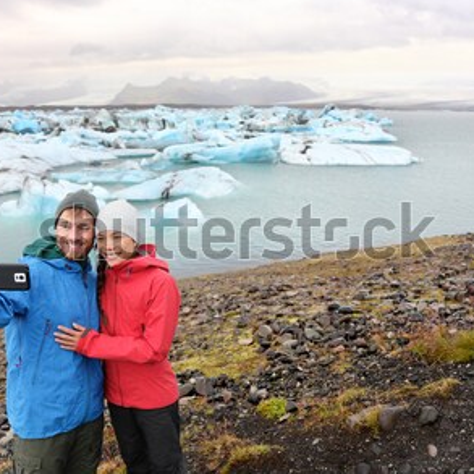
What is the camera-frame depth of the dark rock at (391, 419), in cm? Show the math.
Opposite edges: (399, 405), (381, 430)
True span parallel to the image plane ≈ 22.0 cm
Span in pixels = sqrt((399 - 381)^2 + (430 - 405)^2) = 31 px
Focal length ≈ 550 px
Depth = focal length * true span / span in pixels = 550 * 22.0 / 31 = 390.3 cm
